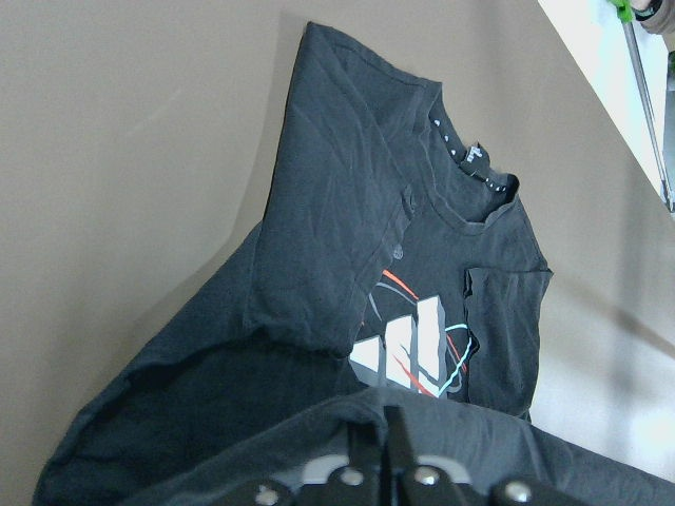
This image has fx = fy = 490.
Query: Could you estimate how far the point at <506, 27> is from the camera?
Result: 59.8 cm
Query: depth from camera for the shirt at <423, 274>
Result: 43.9 cm
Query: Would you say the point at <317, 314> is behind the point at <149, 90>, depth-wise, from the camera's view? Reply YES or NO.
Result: YES
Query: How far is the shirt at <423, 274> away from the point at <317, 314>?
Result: 14.6 cm
